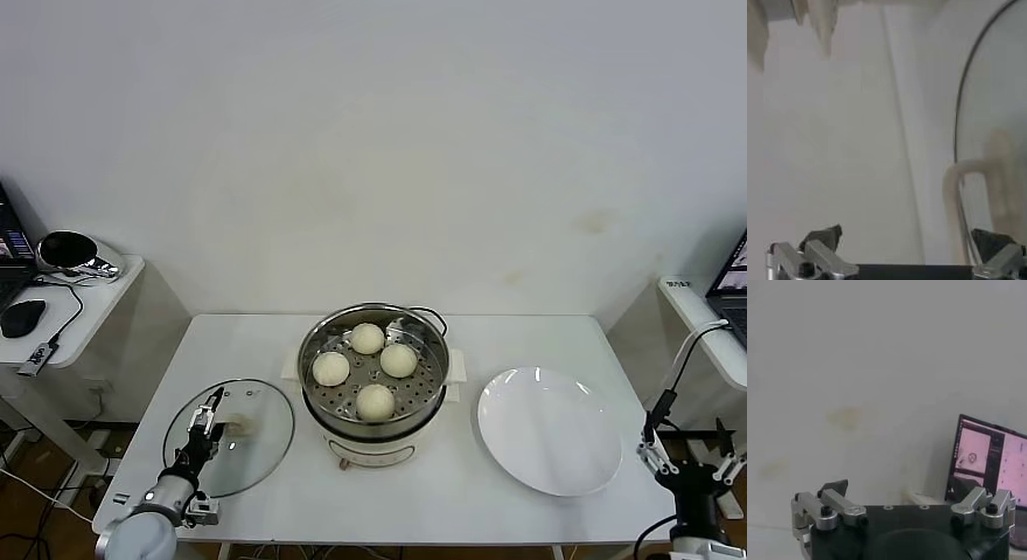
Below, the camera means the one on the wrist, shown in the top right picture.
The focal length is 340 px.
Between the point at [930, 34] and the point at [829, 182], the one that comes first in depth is the point at [930, 34].
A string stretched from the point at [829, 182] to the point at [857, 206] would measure 0.06 meters.
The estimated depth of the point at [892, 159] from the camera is 0.57 meters.
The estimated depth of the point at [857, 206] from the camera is 0.57 meters.
